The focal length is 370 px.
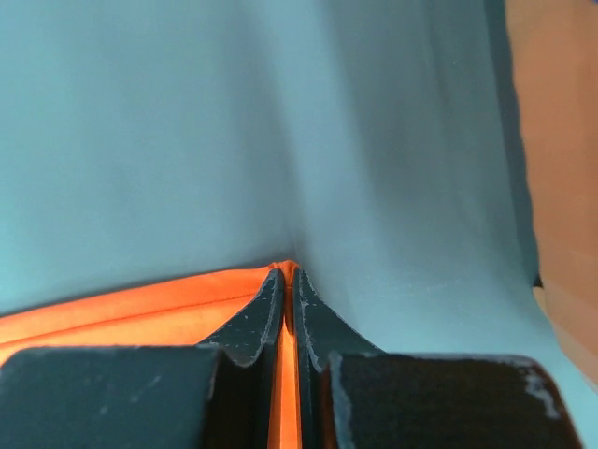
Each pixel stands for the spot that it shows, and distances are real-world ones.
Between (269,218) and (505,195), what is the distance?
0.099 m

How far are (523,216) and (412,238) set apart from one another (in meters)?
0.047

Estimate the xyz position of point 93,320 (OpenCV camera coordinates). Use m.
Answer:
(-0.092, 0.042, 0.163)

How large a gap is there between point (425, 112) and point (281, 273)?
8.5cm

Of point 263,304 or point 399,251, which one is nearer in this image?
point 263,304

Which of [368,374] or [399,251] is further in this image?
[399,251]

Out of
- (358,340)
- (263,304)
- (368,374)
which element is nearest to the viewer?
(368,374)

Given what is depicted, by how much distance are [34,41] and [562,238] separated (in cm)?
20.2

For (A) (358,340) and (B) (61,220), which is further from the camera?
(B) (61,220)

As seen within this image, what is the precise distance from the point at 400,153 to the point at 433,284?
0.059 m

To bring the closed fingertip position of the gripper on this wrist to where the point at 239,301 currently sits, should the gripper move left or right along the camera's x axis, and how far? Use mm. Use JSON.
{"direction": "left", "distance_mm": 22}

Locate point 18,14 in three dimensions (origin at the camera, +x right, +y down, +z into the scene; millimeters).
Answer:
(-106, -81, 138)

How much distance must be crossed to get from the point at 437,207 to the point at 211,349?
0.136 meters

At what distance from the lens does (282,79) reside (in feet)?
0.466

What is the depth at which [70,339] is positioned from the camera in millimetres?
164

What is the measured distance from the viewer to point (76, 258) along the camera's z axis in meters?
0.159

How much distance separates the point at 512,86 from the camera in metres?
0.141

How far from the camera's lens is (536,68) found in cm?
11.0

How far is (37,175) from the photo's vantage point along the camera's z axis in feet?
0.496

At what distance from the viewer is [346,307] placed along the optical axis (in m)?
0.163

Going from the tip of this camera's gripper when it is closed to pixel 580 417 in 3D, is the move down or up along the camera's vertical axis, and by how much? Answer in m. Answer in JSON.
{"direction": "down", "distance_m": 0.071}

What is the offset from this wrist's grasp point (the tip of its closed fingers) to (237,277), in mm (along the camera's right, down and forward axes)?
(-22, 1, 8)

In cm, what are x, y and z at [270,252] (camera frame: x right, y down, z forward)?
(-1.2, 1.0, 15.8)

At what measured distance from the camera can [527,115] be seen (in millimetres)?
120

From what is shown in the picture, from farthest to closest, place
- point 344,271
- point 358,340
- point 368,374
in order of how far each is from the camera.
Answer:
point 344,271, point 358,340, point 368,374

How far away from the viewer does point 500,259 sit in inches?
6.18

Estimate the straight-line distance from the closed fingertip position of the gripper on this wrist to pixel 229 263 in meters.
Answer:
0.029
